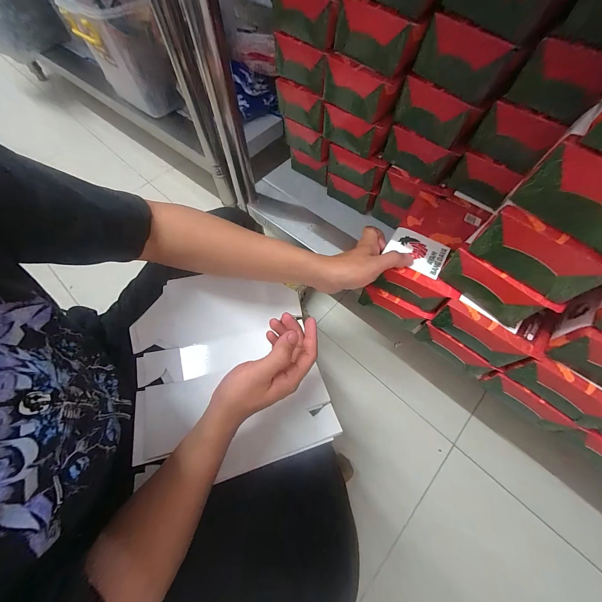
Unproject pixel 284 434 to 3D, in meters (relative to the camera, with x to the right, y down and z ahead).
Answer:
(-0.025, 0.203, 0.398)

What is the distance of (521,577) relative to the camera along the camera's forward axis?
0.46 m

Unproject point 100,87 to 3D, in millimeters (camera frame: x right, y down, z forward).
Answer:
(-668, -711, 870)

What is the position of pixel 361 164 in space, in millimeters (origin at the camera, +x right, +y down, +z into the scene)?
(119, -270, 516)

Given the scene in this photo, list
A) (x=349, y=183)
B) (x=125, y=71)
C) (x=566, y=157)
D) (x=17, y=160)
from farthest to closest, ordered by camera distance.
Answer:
(x=125, y=71), (x=349, y=183), (x=17, y=160), (x=566, y=157)

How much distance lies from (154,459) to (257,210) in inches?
20.69

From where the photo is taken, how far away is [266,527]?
1.192ft

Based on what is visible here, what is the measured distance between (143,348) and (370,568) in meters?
0.56

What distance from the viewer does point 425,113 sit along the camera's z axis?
405mm

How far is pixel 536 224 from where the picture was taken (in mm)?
255

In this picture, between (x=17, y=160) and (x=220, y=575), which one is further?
(x=220, y=575)

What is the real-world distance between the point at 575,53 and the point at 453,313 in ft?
1.04

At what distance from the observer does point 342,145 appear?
516 millimetres

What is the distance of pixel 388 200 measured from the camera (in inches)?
21.02

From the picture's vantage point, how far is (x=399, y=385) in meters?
0.62

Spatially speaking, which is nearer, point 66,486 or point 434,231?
point 66,486

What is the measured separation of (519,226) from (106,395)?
1.794ft

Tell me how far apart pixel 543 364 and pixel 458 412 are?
311 mm

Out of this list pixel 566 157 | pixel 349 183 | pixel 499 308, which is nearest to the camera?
pixel 566 157

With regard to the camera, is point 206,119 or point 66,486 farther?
point 206,119

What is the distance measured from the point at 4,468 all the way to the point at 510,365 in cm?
54.5

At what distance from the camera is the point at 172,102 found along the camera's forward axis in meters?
0.78

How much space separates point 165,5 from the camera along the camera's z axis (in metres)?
0.46
